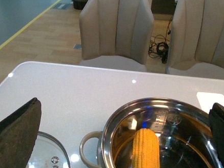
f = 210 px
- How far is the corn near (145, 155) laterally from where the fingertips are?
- I'd say 6.1 cm to the right.
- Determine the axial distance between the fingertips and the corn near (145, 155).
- Approx. 14.8 cm.
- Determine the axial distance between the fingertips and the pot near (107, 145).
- 15.1 cm.
